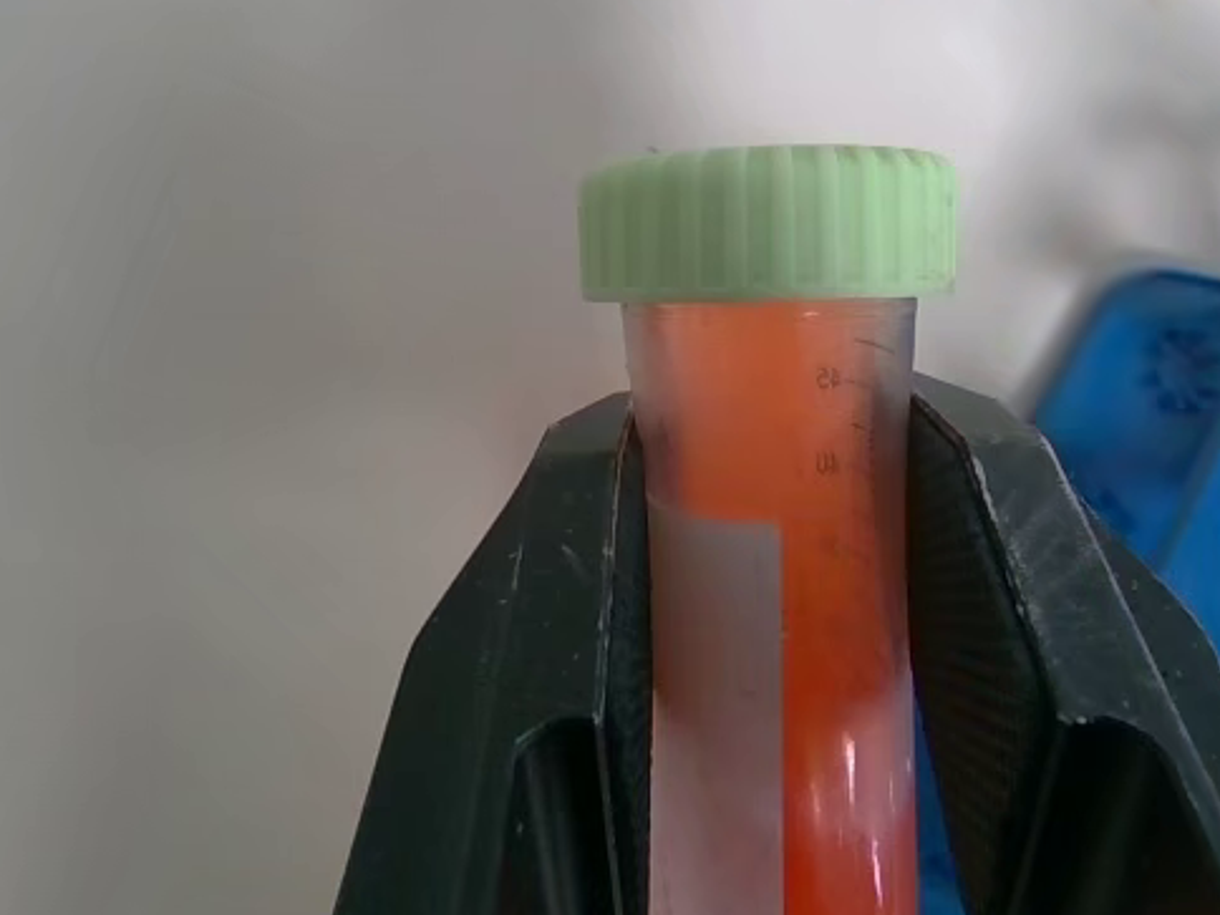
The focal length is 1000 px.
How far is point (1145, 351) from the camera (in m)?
0.167
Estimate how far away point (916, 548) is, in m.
0.084
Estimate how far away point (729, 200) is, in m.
0.077
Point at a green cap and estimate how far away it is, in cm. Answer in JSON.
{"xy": [732, 225], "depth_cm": 7.7}
